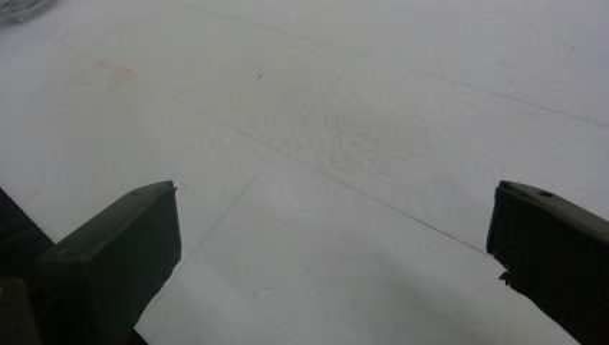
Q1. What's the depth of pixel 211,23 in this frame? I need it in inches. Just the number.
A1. 10.4

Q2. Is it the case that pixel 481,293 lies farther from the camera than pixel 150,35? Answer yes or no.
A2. No.

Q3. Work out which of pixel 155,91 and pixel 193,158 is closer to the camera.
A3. pixel 193,158

